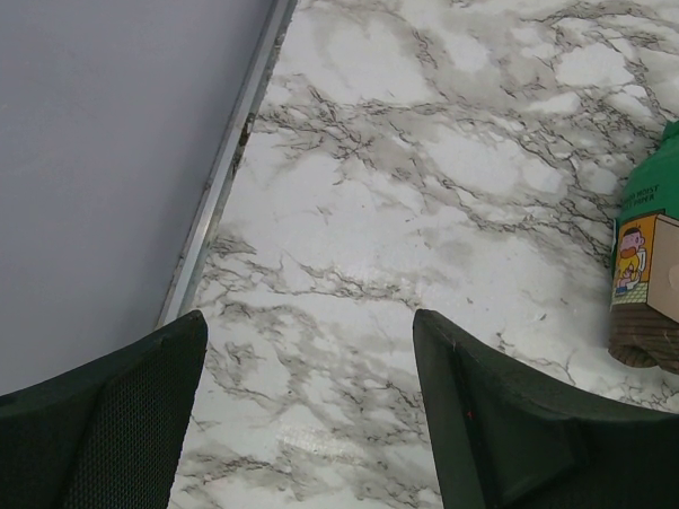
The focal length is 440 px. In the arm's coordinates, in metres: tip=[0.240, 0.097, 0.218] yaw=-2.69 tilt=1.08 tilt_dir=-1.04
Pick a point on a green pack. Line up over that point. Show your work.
Green pack: at (654, 213)
Where the gripper would land: (357, 339)
Gap right in the picture ≈ 0.192 m
Gap up in the picture ≈ 0.073 m
Picture right, in the arm's axes = (cos(yaw), sin(yaw)) = (cos(-2.69), sin(-2.69)) = (-0.900, -0.436)
Picture up, in the arm's axes = (-sin(yaw), cos(yaw)) = (0.436, -0.900)
Move = gap right × picture right + gap up × picture up = 0.192 × (-0.900, -0.436) + 0.073 × (0.436, -0.900) = (-0.141, -0.149) m
New position = tip + move = (0.240, 0.097) + (-0.141, -0.149) = (0.099, -0.052) m
Length of the move = √((-0.141)² + (-0.149)²) = 0.205 m
Lined up before moving (within 0.02 m)? 0.205 ≥ 0.02, so no
